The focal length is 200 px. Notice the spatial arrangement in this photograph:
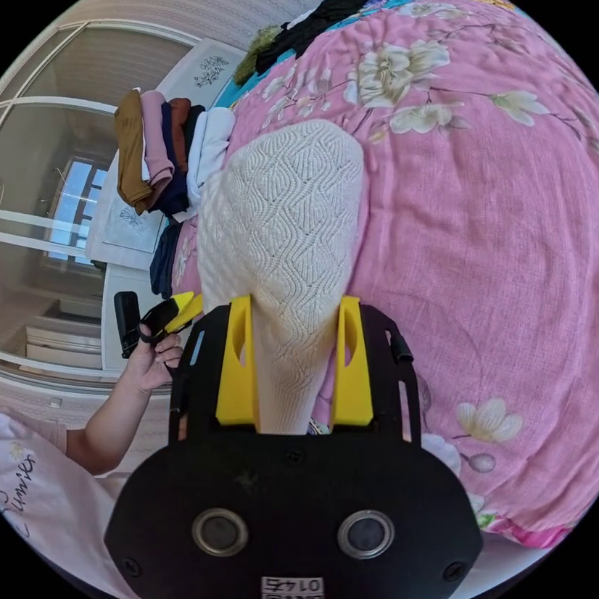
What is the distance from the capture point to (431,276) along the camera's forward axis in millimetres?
117

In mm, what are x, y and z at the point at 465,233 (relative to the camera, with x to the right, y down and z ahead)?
(106, -41, 101)

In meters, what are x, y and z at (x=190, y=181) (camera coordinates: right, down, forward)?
(-0.307, -0.331, 0.470)

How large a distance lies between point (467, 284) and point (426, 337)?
1.68 inches

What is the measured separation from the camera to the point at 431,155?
0.12 m

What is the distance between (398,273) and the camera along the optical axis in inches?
5.32

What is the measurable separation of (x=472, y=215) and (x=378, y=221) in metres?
0.07

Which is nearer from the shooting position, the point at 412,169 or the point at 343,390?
the point at 343,390

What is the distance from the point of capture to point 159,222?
1028 mm

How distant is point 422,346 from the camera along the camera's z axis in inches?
4.63

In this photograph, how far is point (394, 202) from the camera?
0.14 m

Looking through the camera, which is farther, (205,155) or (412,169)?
(205,155)

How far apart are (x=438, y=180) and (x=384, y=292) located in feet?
0.31

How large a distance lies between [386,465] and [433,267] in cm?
12.0

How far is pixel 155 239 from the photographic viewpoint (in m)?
1.05

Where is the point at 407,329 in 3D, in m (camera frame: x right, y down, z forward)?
(0.073, 0.020, 0.127)

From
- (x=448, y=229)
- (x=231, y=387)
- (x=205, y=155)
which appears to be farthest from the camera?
(x=205, y=155)

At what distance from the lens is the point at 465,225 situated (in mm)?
101

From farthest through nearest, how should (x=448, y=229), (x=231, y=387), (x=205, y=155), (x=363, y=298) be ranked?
(x=205, y=155)
(x=363, y=298)
(x=448, y=229)
(x=231, y=387)

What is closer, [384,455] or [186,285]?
[384,455]

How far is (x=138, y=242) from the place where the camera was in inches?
39.15

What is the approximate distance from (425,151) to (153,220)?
1.38 metres

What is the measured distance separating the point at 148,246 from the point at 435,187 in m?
1.41
